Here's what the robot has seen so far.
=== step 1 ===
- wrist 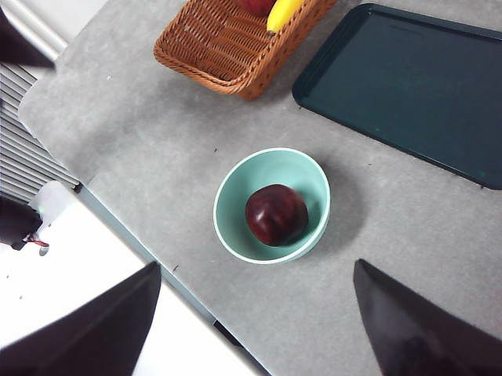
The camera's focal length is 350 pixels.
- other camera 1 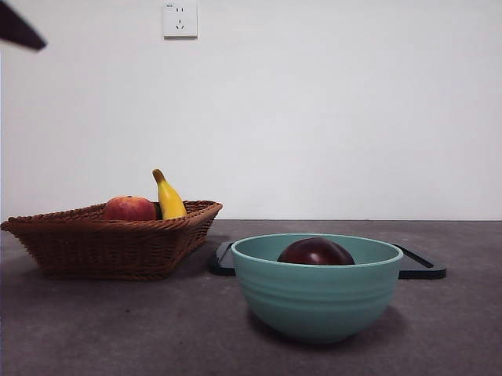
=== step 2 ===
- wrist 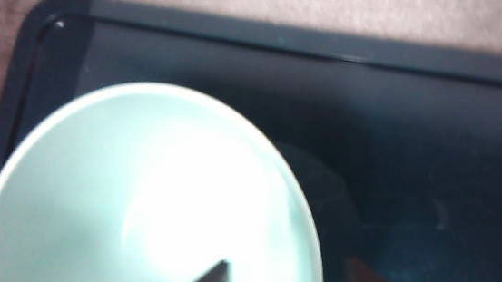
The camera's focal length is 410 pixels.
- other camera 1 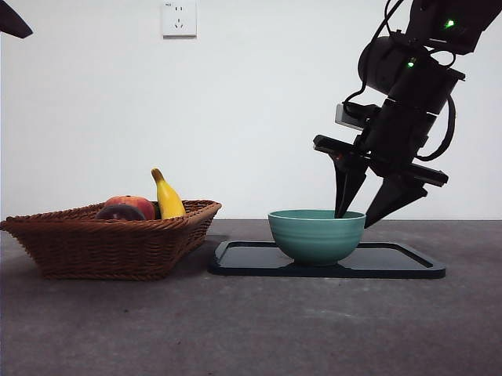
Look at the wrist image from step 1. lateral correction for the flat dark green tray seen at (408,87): right by 6.5 inches
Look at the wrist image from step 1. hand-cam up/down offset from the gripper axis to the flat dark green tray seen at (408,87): up by 1.3 inches
